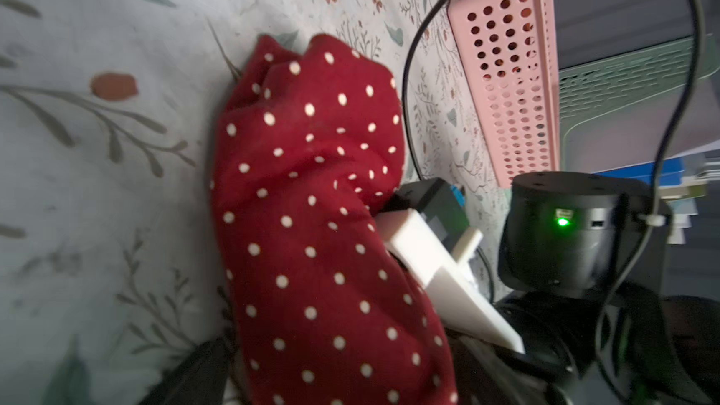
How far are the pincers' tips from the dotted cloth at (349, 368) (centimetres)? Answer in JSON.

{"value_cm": 1.4}

